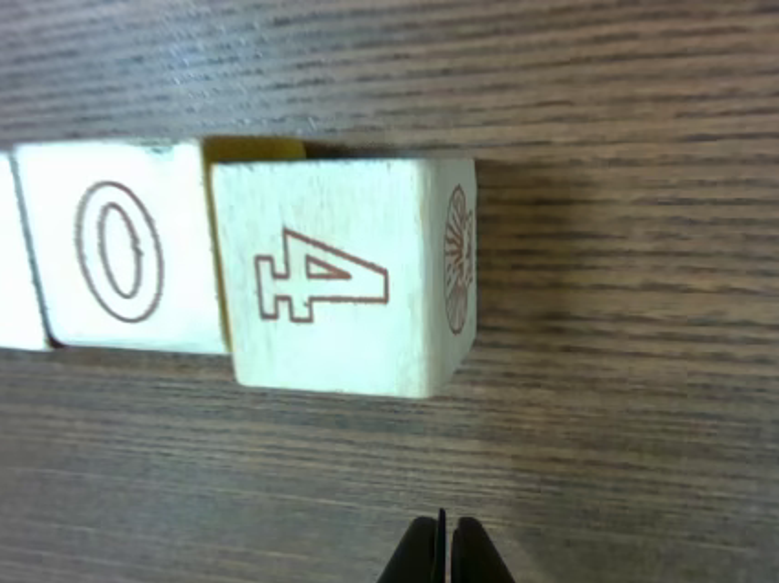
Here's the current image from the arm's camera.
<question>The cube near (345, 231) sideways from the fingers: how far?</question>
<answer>left: 12 mm</answer>
